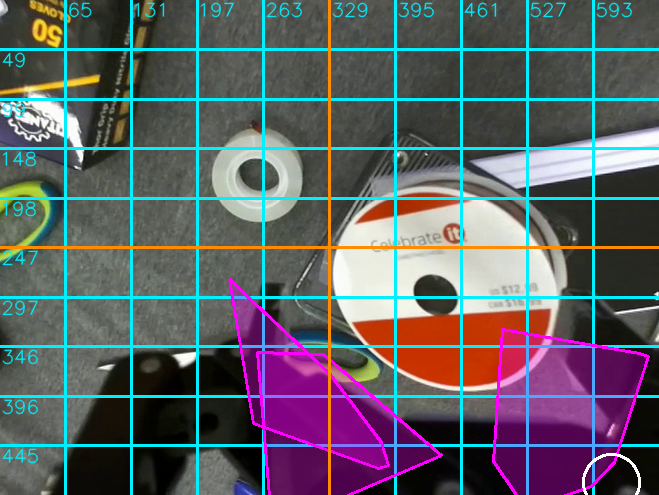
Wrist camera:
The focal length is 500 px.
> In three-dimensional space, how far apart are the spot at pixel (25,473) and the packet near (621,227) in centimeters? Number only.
51.8
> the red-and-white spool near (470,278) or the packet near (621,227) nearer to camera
red-and-white spool
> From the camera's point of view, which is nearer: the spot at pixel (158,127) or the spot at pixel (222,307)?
spot at pixel (158,127)
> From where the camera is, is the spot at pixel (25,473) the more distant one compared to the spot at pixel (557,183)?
yes
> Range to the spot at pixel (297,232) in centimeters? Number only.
34.3
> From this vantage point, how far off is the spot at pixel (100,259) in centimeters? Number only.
35.1
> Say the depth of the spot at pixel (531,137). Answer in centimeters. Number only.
31.8
